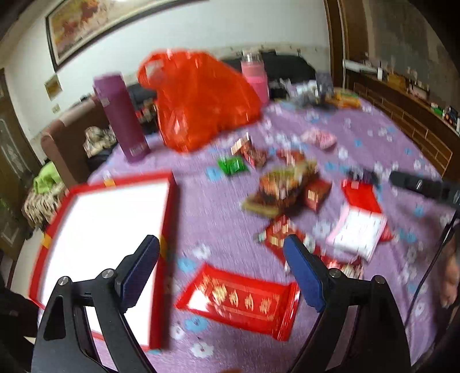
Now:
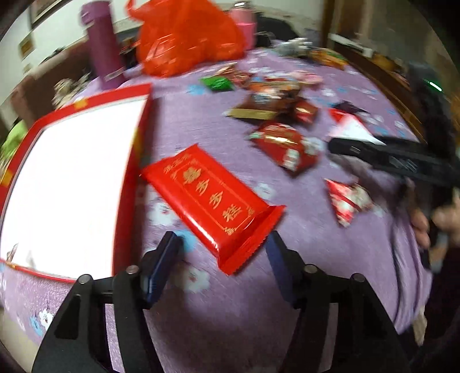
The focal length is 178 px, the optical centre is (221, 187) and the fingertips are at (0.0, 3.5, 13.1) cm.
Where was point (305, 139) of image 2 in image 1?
[308, 236]
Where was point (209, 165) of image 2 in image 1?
[228, 278]
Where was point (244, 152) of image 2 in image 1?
[255, 252]
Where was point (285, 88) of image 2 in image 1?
[292, 181]
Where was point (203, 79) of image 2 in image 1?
[221, 159]
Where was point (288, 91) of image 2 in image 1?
[294, 185]
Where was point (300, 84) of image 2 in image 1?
[309, 167]
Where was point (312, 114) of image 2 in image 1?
[322, 196]
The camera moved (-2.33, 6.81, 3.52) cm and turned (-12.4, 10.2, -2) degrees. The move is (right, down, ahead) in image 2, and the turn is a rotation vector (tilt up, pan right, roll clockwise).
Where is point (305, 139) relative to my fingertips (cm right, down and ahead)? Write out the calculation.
Match in image 1: (308, 236)
Lens distortion: too large to triangulate
Depth by eye ≈ 16.0 cm
Right of the camera ≈ 8.4 cm
Down from the camera ≈ -4.8 cm
From the fingertips = (right, down, depth) − fingertips = (8.4, -4.8, 16.0) − (0.0, 3.5, 13.1) = (8.4, -8.3, 2.9) cm
If I closed now, would that point be between the fingertips? no
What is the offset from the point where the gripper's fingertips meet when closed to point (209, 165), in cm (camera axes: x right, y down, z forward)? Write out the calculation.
Match in image 1: (228, 278)
Lens distortion: too large to triangulate
Depth by eye ≈ 15.0 cm
Right of the camera = (x − centre x) × depth ÷ focal length = (209 − 221) × 15.0 ÷ 178 = -1.0 cm
Down from the camera = (y − centre y) × depth ÷ focal length = (165 − 187) × 15.0 ÷ 178 = -1.9 cm
From the fingertips = (right, down, depth) − fingertips = (-1.0, -1.9, 15.0) − (0.0, 3.5, 13.1) = (-1.0, -5.4, 1.9) cm
If I closed now, would that point be between the fingertips? no
